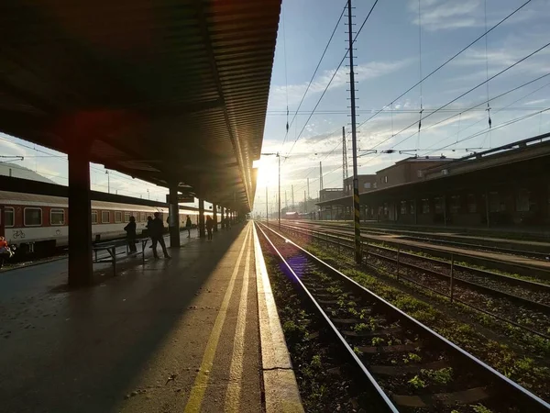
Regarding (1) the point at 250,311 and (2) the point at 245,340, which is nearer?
(2) the point at 245,340

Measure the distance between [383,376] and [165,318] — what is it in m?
3.38

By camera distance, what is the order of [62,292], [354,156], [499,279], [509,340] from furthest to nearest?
[354,156] > [499,279] > [62,292] > [509,340]

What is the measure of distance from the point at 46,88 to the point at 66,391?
230 inches

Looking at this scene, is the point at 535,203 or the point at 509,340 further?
the point at 535,203

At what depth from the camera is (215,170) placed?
20.8m

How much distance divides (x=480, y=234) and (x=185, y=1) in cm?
2248

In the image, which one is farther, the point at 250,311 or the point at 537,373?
the point at 250,311

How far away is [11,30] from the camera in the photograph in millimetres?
4949

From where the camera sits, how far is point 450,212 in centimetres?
3309

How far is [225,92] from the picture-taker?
8414 mm

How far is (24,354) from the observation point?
4324mm

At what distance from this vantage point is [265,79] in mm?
7887

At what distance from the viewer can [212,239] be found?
25562 millimetres

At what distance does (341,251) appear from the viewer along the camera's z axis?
18.1 metres

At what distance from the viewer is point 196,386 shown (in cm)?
352

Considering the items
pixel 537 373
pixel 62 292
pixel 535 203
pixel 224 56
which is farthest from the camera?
pixel 535 203

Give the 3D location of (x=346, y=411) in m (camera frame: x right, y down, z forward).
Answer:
(0.66, 1.87, 3.38)

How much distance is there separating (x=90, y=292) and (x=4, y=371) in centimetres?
404

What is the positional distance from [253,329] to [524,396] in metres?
3.23

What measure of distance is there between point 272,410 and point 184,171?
54.7ft

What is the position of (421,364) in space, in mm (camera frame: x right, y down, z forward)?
(1755, 1898, 4434)

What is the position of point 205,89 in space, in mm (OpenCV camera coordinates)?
(-1502, -2536, 8016)
